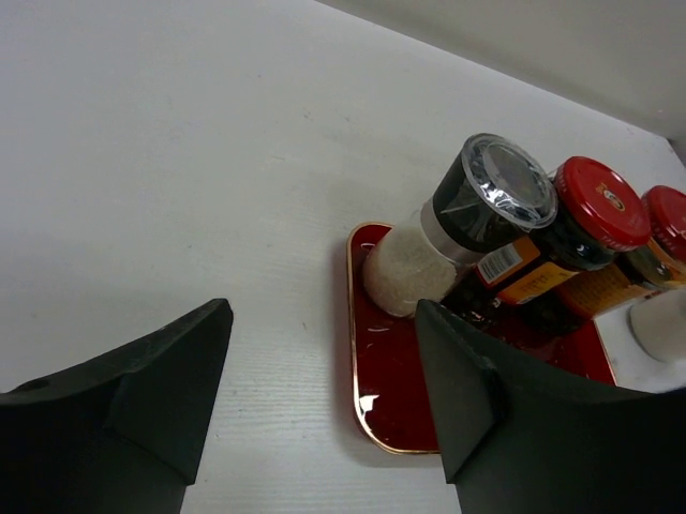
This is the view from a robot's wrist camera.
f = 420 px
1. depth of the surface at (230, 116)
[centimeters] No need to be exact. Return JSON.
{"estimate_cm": 35}
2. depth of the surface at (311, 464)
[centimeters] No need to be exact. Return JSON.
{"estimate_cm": 24}
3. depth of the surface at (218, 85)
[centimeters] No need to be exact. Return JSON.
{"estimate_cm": 37}
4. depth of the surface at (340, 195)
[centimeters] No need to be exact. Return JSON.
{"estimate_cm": 36}
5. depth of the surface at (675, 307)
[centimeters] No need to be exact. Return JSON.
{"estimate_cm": 38}
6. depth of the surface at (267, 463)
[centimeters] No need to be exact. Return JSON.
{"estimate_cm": 23}
